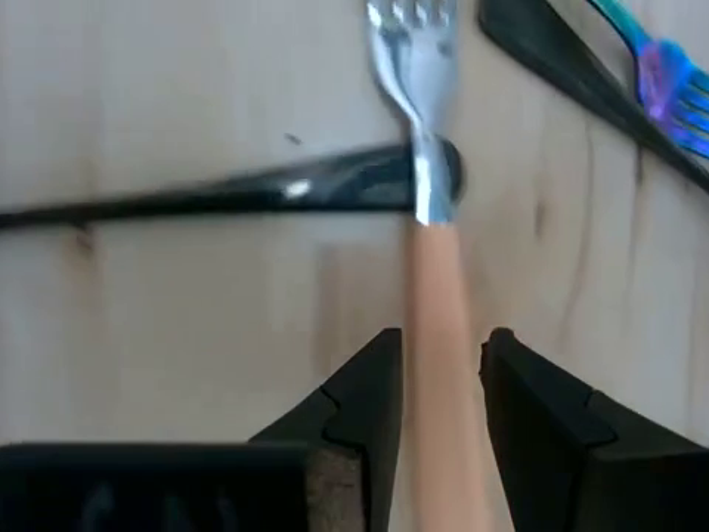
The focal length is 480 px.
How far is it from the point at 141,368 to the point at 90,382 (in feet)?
0.035

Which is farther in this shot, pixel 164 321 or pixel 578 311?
pixel 578 311

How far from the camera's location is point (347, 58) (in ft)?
0.389

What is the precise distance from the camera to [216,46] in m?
0.112

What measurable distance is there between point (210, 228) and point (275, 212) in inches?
0.61

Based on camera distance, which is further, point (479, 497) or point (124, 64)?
point (479, 497)

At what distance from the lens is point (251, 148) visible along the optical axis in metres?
0.116

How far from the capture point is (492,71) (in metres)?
0.128

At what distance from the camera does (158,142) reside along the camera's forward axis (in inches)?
4.37

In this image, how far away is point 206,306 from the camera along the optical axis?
0.117 meters

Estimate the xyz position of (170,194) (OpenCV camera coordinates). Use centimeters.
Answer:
(-4.2, -1.6, 11.3)

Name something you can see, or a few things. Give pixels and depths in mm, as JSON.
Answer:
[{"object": "dark fork", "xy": [183, 195], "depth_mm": 113}, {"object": "orange-handled fork", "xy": [429, 281], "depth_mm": 129}]

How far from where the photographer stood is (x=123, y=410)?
0.115m

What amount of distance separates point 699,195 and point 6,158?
0.627 ft

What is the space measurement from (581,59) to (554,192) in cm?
3.8

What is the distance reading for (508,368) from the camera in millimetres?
81

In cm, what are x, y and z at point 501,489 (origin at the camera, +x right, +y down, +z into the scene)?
(4.5, 6.8, 14.1)
